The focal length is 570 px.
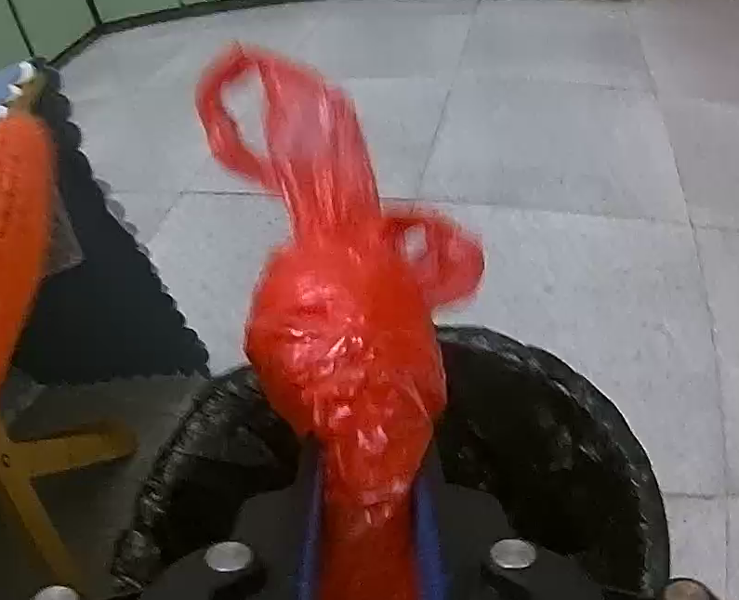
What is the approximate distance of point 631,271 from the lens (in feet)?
2.744

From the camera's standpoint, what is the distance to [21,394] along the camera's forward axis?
81.0 centimetres

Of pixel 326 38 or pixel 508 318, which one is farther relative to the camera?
pixel 326 38

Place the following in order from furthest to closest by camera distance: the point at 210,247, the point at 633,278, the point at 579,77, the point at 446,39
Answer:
the point at 446,39 > the point at 579,77 > the point at 210,247 > the point at 633,278

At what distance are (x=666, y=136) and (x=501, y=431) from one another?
94.8cm

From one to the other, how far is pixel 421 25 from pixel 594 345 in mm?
1247

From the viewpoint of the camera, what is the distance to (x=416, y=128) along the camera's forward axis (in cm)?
118.7

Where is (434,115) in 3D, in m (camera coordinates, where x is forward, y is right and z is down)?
(1.214, 0.144, -0.407)

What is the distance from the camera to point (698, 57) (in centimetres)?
131.7

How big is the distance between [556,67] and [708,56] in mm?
502

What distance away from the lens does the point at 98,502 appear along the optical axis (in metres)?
0.684

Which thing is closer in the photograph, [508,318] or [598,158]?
[508,318]

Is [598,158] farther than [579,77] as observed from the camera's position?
No

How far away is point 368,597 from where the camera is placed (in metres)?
0.103

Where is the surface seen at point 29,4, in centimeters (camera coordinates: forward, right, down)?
(176.1, -135.3, -118.2)

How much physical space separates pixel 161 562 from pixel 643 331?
69.6 cm

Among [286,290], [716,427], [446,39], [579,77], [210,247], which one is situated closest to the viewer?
[286,290]

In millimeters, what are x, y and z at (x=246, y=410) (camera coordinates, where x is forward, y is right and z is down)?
(399, -88, 80)

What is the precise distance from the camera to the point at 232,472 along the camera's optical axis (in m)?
0.392

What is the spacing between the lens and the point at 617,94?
3.943 ft

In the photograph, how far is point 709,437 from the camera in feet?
2.064

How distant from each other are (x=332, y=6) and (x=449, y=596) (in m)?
2.084

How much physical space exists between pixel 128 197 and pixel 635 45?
4.547ft
